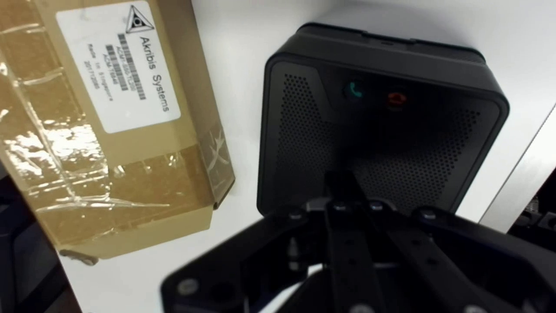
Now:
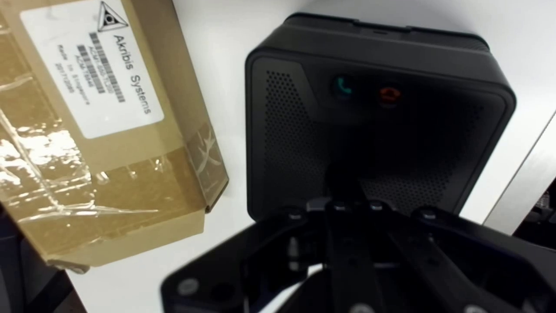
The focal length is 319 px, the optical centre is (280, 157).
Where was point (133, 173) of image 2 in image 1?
[148, 168]
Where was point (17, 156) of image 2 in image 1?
[41, 147]
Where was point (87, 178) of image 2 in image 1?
[104, 171]
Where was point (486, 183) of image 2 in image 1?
[480, 187]
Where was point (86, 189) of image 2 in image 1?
[102, 182]
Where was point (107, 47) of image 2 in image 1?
[133, 47]
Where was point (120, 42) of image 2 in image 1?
[145, 44]
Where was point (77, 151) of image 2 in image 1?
[97, 145]
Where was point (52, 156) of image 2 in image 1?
[73, 149]
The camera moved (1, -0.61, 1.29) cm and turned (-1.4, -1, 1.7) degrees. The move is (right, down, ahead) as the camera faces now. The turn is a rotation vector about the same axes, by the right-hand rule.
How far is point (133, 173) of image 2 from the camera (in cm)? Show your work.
In image 1: (148, 168)
Lens distortion: small
Without the rotation = (148, 168) rotated by (1.4, 1, -1.7) degrees = (155, 164)
Shift in x = 155 - 133 = 22 px
Pixels from centre = 155 - 280 = -125 px
Depth = (focal length * move right - pixels from centre * move ahead) / shift = (319 * 1 - (-125) * 1.29) / 22 = (319 - (-161.25)) / 22 = 480.25 / 22 = 21.8 cm
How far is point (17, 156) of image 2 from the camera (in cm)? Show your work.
In image 1: (41, 147)
Lens distortion: small
Without the rotation = (41, 147) rotated by (1.4, 1, -1.7) degrees = (49, 146)
Shift in x = 49 - 17 = 32 px
Pixels from centre = 49 - 280 = -231 px
Depth = (focal length * move right - pixels from centre * move ahead) / shift = (319 * 1 - (-231) * 1.29) / 32 = (319 - (-297.99)) / 32 = 616.99 / 32 = 19.3 cm
